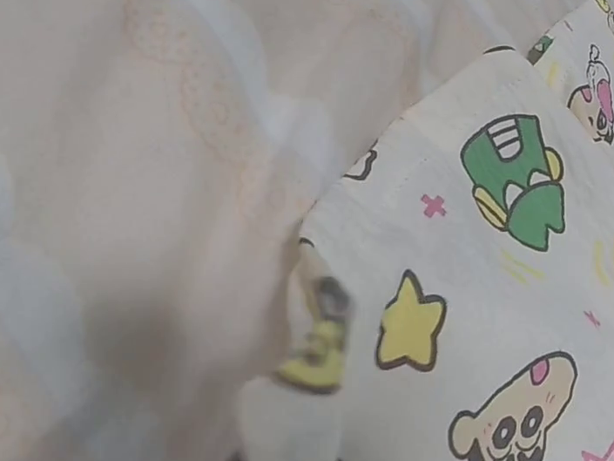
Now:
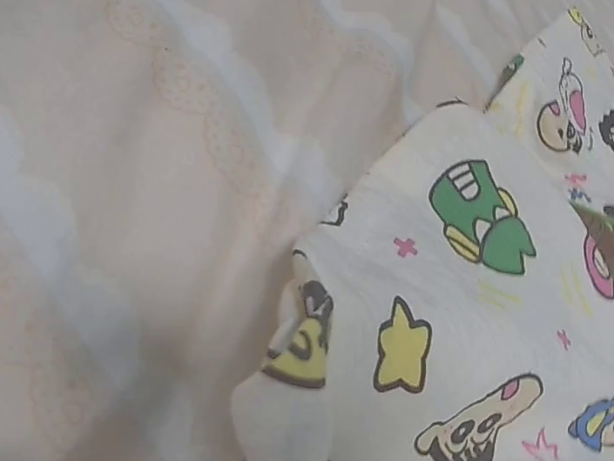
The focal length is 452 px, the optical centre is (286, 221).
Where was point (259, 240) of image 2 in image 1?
[243, 218]
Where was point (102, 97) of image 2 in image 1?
[61, 39]
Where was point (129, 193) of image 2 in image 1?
[83, 151]
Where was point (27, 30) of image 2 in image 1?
out of view
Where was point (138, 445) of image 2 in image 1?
out of view
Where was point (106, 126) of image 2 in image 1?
[62, 73]
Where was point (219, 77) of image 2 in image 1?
[204, 25]
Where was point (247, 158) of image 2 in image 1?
[234, 118]
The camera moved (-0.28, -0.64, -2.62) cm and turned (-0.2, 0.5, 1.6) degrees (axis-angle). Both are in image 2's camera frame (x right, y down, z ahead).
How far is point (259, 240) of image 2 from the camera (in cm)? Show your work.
Same point in image 1: (243, 218)
Lens distortion: small
Corrected for the turn = (243, 218) rotated by (0.2, -0.5, -1.6) degrees = (239, 218)
Parallax in y = 218 − 240 = -22 px
Pixels from centre = 218 − 221 = -3 px
Depth = (focal length × move down − pixels from centre × move ahead) ÷ parallax = (452 × (-0.64) − (-3) × (-2.62)) ÷ (-22) = (-289.28 − 7.86) ÷ (-22) = -297.14 ÷ (-22) = 13.5 cm
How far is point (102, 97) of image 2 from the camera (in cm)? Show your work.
Same point in image 1: (61, 39)
Lens distortion: too large to triangulate
Depth by eye ≈ 12.4 cm
